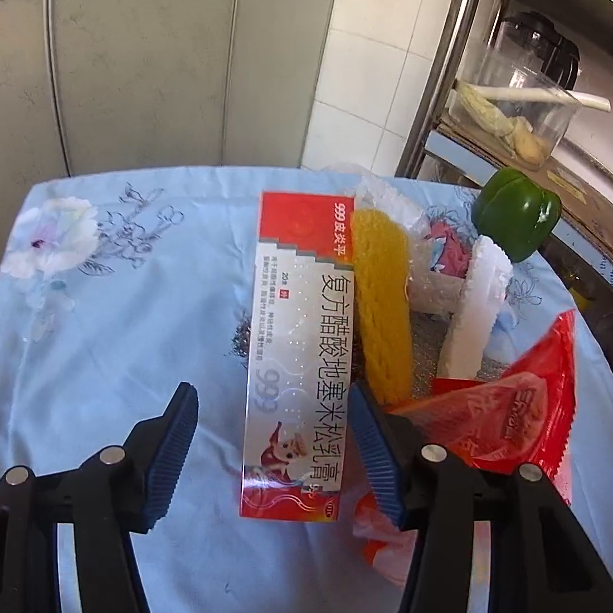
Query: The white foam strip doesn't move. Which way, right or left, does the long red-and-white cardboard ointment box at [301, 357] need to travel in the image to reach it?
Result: right
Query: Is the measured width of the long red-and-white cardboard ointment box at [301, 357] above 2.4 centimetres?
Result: yes
